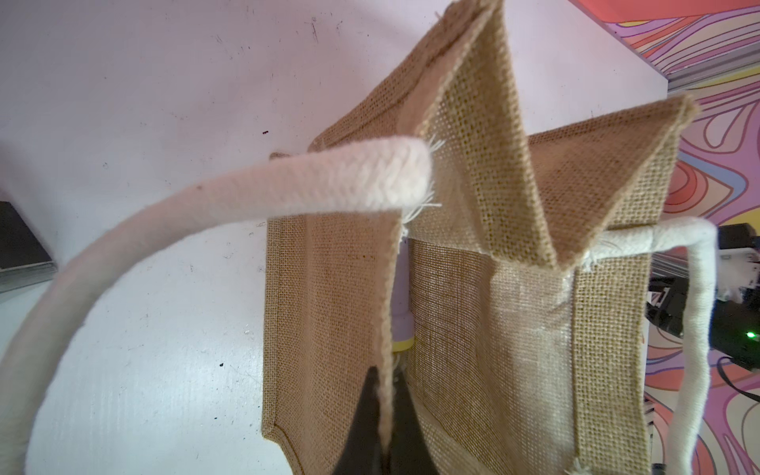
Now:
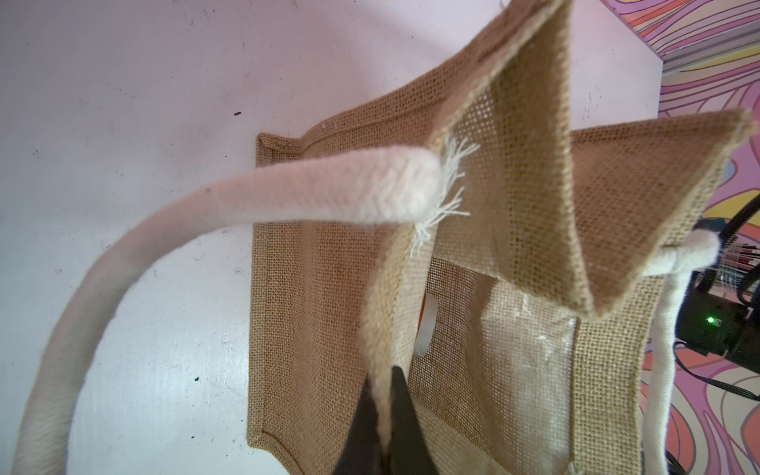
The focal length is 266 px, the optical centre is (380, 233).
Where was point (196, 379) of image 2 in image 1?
[221, 365]
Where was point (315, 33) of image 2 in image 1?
[333, 63]
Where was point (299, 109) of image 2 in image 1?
[317, 129]
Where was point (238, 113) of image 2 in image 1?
[265, 132]
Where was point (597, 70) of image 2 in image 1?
[599, 90]
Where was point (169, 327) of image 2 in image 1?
[200, 316]
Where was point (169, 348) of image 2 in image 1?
[199, 335]
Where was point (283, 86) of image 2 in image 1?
[304, 108]
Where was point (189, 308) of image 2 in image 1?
[218, 300]
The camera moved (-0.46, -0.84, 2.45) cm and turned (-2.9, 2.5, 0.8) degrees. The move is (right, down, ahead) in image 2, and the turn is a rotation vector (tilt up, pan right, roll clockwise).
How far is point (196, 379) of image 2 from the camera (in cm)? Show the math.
Same point in image 1: (221, 365)
Lens distortion: small, but non-square pixels can throw off triangulation
Estimated depth ≈ 20.8 cm
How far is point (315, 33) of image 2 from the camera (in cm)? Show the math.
Same point in image 1: (333, 63)
Lens distortion: small, but non-square pixels can throw off triangulation
Estimated depth ≈ 23.3 cm
